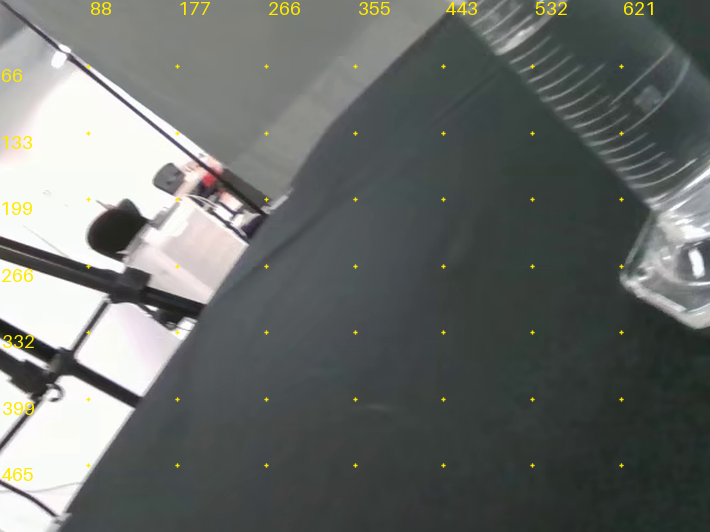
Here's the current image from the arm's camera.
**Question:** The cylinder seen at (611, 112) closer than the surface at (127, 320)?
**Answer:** yep

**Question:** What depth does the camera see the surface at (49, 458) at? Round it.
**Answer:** 2.0 m

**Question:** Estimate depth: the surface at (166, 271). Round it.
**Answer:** 2.5 m

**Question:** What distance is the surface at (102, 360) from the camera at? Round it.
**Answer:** 2.2 m

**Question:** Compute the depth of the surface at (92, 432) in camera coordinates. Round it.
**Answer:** 2.0 m

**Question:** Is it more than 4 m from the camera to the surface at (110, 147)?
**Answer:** yep

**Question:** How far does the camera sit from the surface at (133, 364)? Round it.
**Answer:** 2.3 m

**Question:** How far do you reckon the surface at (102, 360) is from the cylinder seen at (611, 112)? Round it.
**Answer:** 2.3 m

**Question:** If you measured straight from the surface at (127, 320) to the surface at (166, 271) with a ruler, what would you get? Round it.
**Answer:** 0.3 m

